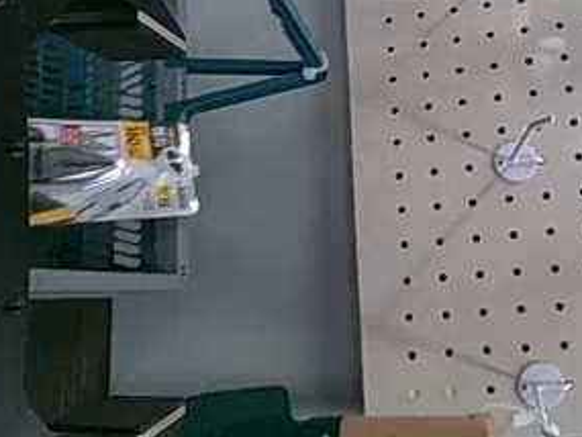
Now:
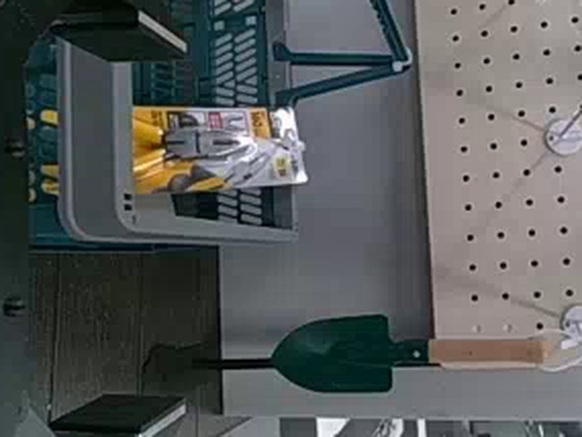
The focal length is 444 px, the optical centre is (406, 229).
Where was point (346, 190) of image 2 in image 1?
[265, 224]
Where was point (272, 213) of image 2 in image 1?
[153, 253]
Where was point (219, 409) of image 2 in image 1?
out of view
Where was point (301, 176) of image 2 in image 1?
[189, 207]
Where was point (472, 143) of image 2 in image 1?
[409, 169]
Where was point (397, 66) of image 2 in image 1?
[308, 73]
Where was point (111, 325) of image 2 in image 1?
out of view
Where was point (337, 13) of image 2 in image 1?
[262, 23]
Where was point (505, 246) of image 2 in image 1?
[448, 290]
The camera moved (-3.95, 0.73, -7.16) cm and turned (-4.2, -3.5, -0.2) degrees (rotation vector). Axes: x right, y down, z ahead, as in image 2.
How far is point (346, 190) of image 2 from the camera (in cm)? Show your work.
Match in image 1: (265, 224)
Lens distortion: small
With the camera's turn undone = (265, 224) rotated by (4.2, 3.5, 0.2) degrees = (294, 191)
Shift in x = 294 - 346 = -52 px
Pixels from centre = 294 - 406 = -112 px
Depth = (focal length * move right - pixels from centre * move ahead) / shift = (444 * (-3.95) - (-112) * (-7.16)) / (-52) = (-1753.8 - 801.92) / (-52) = -2555.72 / (-52) = 49.1 cm
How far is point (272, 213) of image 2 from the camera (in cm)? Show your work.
Match in image 1: (153, 253)
Lens distortion: small
With the camera's turn undone = (153, 253) rotated by (4.2, 3.5, 0.2) degrees = (188, 219)
Shift in x = 188 - 272 = -84 px
Pixels from centre = 188 - 406 = -218 px
Depth = (focal length * move right - pixels from centre * move ahead) / shift = (444 * (-3.95) - (-218) * (-7.16)) / (-84) = (-1753.8 - 1560.88) / (-84) = -3314.68 / (-84) = 39.5 cm
